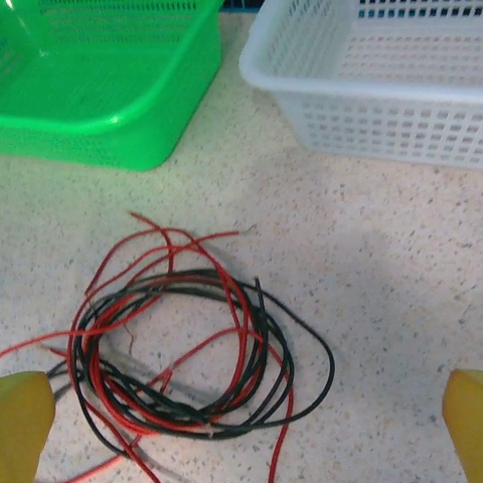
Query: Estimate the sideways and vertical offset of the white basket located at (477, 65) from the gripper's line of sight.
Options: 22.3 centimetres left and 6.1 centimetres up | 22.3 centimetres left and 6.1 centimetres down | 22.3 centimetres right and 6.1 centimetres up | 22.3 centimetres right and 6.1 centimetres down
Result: 22.3 centimetres right and 6.1 centimetres up
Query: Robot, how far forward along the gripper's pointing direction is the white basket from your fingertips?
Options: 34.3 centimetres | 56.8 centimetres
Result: 34.3 centimetres
